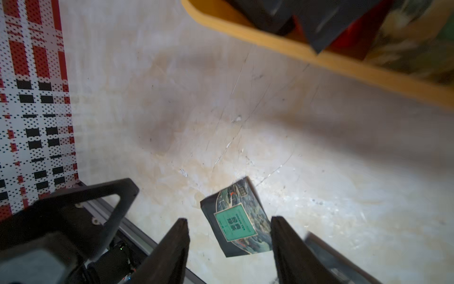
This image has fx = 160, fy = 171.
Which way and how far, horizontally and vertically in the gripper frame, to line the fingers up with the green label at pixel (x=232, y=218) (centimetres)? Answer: Move the gripper 0.5 cm right and 8.6 cm down.
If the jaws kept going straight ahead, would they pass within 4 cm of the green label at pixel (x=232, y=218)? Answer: no
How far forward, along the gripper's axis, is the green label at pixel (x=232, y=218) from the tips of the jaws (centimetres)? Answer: Close to 7.8 cm.
